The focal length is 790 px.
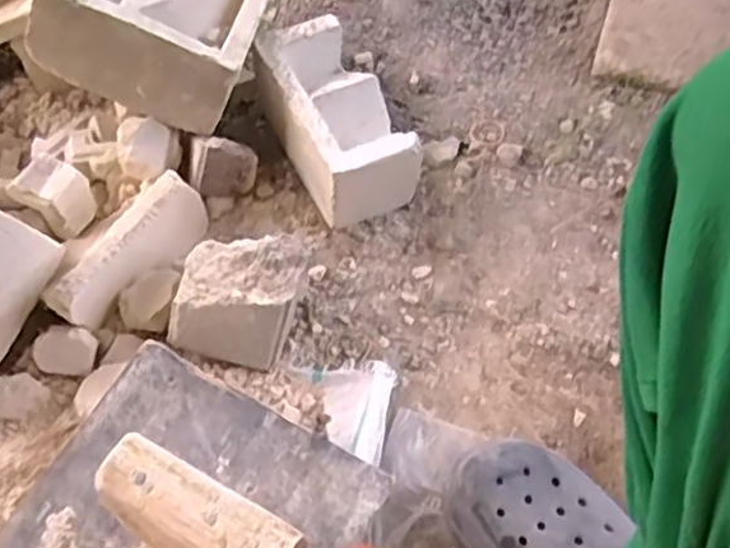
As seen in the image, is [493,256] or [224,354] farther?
[493,256]

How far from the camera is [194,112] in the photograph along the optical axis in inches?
31.42

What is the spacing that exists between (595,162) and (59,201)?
0.558 meters

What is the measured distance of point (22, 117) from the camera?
90.4 centimetres

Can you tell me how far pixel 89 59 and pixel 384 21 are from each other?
35.5 cm

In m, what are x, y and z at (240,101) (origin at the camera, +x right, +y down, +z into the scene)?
(-0.148, -0.204, 0.926)

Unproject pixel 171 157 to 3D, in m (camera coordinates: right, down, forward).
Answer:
(-0.200, -0.120, 0.805)

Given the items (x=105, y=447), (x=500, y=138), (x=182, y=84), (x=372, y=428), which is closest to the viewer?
(x=105, y=447)

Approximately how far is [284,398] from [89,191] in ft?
0.956

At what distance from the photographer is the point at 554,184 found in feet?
2.747

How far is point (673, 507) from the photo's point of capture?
37.5 cm

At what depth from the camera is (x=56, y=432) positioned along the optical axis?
0.684 meters

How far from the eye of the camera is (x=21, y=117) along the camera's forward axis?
0.905 metres

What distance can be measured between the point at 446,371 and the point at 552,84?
1.200 ft

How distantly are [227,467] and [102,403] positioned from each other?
0.391 feet

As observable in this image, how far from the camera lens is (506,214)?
0.823 metres

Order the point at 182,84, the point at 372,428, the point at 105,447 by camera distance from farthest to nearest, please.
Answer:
the point at 182,84 → the point at 372,428 → the point at 105,447

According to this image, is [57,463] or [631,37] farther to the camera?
[631,37]

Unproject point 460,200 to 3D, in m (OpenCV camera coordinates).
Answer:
(0.101, -0.078, 0.837)

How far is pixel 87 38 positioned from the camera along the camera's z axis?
2.431ft

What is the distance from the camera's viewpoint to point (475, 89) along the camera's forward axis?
903 mm

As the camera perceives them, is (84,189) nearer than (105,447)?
No

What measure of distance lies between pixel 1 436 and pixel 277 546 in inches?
12.67
